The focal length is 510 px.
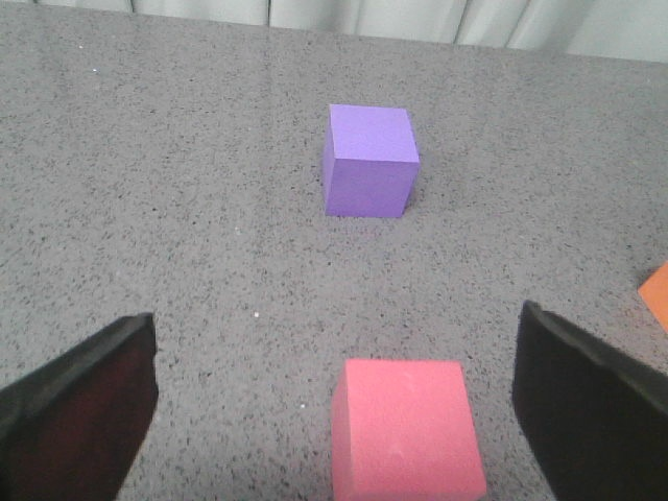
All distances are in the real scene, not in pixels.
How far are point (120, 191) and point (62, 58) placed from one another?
0.184 m

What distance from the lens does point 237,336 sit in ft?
1.041

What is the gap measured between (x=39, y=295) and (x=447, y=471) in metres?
0.257

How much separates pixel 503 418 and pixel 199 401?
0.582ft

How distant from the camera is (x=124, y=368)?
0.278ft

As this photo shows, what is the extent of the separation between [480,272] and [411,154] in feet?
0.330

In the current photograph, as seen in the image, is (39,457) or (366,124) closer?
(39,457)

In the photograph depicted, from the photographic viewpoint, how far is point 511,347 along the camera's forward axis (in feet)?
1.109

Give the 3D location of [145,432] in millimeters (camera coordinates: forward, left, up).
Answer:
(92, 34, -37)

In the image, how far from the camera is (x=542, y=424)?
0.091m

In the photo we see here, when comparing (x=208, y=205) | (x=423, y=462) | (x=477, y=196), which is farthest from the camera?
(x=477, y=196)

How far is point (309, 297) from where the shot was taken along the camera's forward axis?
34.2 cm

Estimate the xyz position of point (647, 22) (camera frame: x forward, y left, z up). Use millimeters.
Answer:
(596, -362, 237)

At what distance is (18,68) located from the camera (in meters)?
0.459

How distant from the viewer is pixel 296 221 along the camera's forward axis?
1.261ft

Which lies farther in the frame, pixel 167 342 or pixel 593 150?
pixel 593 150

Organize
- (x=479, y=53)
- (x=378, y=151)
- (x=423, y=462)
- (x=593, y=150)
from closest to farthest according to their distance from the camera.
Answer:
(x=423, y=462) < (x=378, y=151) < (x=593, y=150) < (x=479, y=53)

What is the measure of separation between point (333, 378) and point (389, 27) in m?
0.417

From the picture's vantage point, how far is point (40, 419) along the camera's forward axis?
6.5cm

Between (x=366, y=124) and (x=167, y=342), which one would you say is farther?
(x=366, y=124)

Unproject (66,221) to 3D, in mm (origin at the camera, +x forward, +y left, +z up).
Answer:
(357, 186, 4)

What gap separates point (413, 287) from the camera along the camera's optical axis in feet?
1.178

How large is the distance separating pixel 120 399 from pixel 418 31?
1.850ft
